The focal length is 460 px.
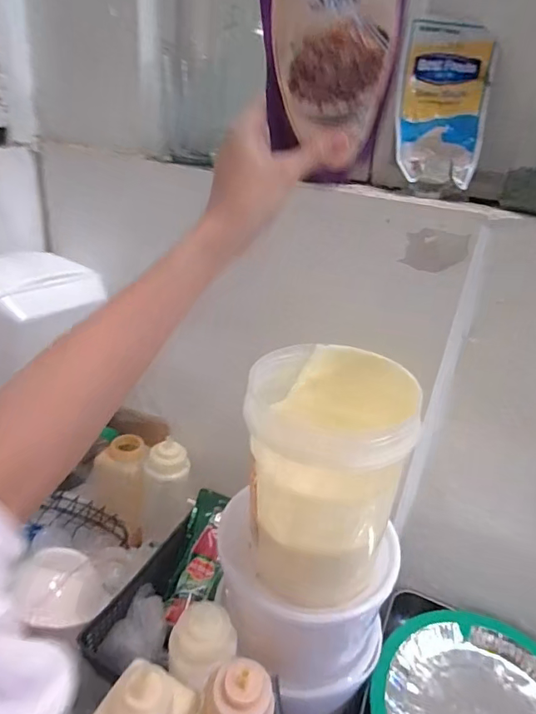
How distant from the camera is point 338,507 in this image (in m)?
0.408

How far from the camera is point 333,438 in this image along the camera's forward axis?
0.397 meters

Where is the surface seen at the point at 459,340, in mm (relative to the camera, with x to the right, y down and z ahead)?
(217, -18, 526)

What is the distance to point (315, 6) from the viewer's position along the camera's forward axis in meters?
0.280

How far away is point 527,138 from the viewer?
0.469m

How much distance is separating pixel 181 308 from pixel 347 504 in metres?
0.229

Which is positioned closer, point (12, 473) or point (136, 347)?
point (12, 473)

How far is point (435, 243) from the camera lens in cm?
49.1

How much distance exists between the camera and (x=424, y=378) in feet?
1.808

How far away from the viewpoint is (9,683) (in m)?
0.167

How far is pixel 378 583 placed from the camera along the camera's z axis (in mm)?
493

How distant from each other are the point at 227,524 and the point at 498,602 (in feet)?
1.329

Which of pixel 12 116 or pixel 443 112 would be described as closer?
pixel 443 112

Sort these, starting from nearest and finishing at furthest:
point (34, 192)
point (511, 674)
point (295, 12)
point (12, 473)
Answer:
point (12, 473) → point (295, 12) → point (511, 674) → point (34, 192)

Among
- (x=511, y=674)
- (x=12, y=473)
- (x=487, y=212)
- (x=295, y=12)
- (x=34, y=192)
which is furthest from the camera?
(x=34, y=192)

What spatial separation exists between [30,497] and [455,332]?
0.443m

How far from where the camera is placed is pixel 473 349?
1.740ft

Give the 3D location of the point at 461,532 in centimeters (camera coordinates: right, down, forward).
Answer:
(25.8, 23.4, 62.0)

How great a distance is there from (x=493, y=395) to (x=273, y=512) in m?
0.299

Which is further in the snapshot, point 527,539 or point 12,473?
point 527,539

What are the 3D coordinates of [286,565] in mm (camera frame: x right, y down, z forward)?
(20, 220, 491)

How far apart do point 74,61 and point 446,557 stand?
835 mm

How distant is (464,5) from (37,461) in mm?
572
